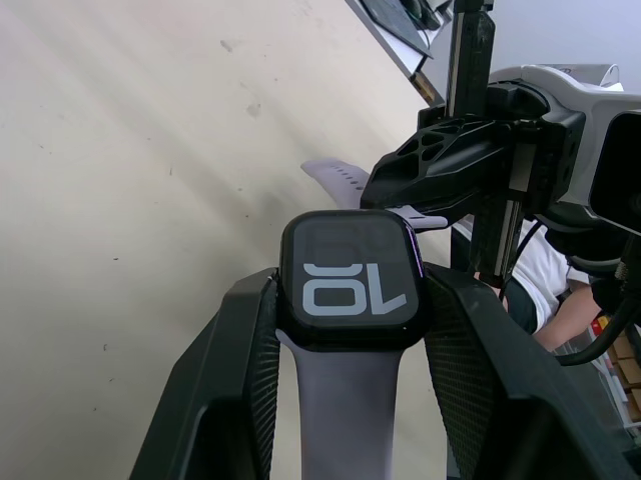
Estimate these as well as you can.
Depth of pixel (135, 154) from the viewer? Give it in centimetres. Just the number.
18.1
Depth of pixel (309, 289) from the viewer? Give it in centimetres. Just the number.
9.0
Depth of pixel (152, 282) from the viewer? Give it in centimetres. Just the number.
15.5
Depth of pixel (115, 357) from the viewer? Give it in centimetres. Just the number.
13.2
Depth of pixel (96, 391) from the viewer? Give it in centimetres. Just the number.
12.3
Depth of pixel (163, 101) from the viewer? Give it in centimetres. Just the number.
21.1
